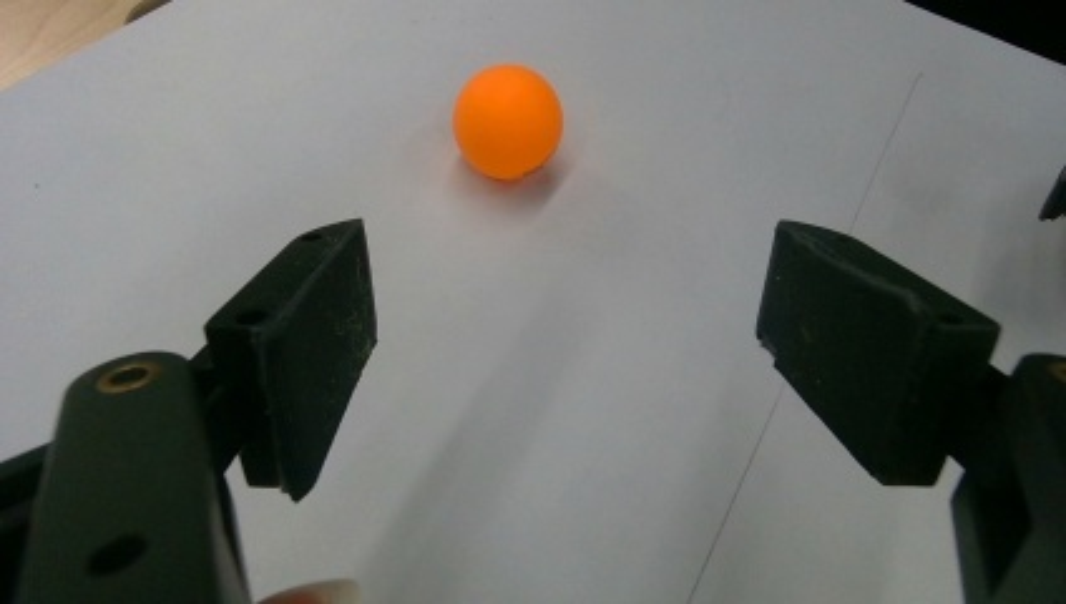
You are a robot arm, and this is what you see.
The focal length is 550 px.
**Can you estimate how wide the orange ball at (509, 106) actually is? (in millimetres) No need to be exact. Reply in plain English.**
Measured across, the orange ball at (509, 106) comes to 38 mm.

